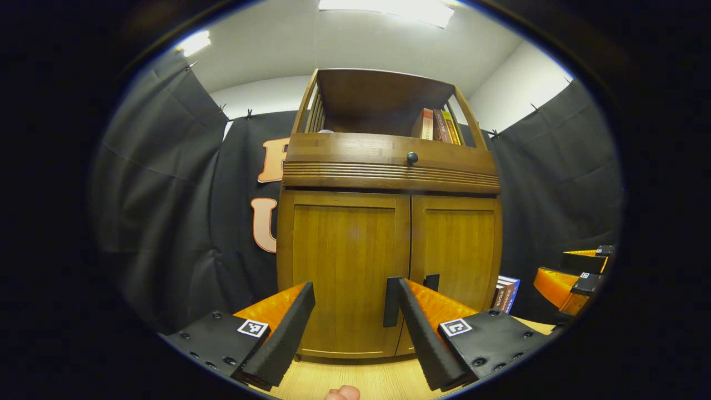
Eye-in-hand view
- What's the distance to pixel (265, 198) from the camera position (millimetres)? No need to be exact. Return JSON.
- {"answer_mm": 887}
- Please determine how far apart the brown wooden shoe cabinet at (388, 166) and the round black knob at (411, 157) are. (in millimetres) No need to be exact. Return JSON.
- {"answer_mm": 60}
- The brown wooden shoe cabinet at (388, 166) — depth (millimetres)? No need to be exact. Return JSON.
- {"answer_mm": 385}
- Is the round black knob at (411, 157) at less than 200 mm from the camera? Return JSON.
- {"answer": false}
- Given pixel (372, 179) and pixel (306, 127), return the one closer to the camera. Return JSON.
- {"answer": "pixel (372, 179)"}
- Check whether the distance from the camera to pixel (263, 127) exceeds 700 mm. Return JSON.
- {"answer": true}
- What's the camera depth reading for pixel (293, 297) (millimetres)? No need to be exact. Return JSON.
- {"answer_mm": 116}
